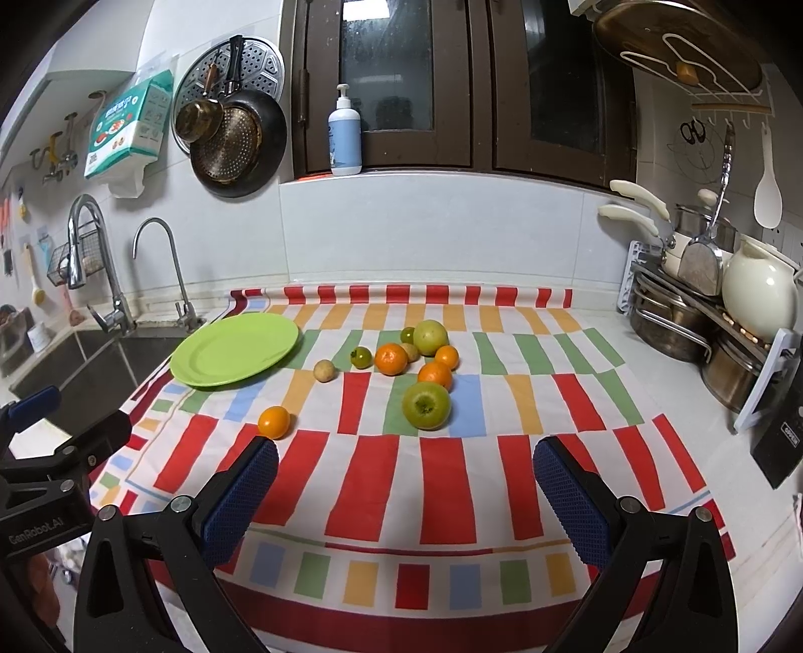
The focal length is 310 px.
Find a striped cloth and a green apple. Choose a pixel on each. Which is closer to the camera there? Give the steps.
Striped cloth: pixel (389, 536), depth ≈ 21.0 cm
Green apple: pixel (425, 402), depth ≈ 29.7 cm
Comparison: 21.0 < 29.7
Closer: striped cloth
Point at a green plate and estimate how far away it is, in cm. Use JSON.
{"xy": [235, 347], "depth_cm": 44.8}
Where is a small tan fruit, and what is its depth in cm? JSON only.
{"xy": [324, 370], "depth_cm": 37.6}
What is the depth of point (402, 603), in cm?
16.0
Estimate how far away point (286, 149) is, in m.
0.495
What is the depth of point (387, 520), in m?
0.222
